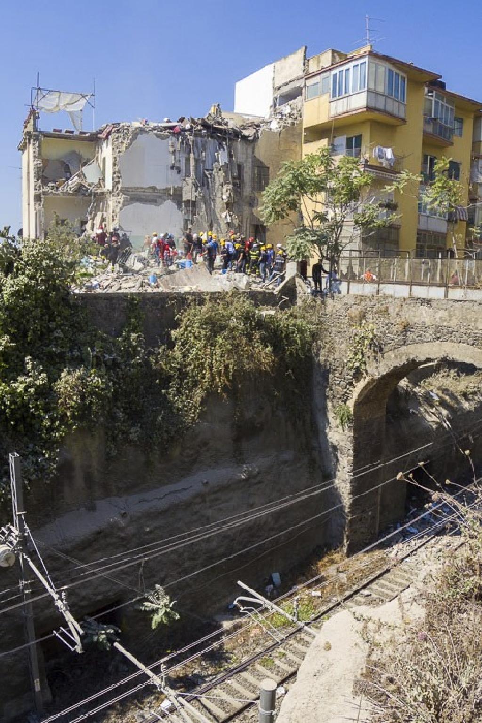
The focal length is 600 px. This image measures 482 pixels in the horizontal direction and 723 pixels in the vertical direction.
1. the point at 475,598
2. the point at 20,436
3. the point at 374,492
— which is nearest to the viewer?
the point at 475,598

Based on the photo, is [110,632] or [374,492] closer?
[110,632]

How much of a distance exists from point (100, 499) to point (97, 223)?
1490cm

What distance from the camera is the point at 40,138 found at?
25.2 meters

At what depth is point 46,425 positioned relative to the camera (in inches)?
446

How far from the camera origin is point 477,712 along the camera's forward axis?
5.99 metres

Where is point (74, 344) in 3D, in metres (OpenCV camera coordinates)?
(-3.44, -0.35, 12.44)

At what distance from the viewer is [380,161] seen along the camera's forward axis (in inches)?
928

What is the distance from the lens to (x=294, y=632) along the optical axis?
12.3 meters

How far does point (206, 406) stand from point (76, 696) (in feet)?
20.9

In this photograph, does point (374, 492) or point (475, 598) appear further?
point (374, 492)

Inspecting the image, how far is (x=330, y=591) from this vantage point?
15.2m

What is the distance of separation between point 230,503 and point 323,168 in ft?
40.2

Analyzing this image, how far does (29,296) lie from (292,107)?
61.6ft

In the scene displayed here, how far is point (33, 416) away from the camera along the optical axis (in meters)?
11.4

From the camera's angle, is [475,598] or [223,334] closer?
[475,598]

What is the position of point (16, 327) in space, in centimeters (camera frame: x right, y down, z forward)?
(-435, -65, 1169)

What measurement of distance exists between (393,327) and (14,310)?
8748 millimetres

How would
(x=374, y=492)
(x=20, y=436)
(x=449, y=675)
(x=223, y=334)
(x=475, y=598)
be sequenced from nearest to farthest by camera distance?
(x=449, y=675), (x=475, y=598), (x=20, y=436), (x=223, y=334), (x=374, y=492)

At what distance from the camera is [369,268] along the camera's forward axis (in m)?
15.5

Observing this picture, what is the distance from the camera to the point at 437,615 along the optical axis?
300 inches

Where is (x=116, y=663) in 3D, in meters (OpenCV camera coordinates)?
(-2.53, 6.15, 12.27)

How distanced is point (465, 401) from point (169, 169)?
13946 mm
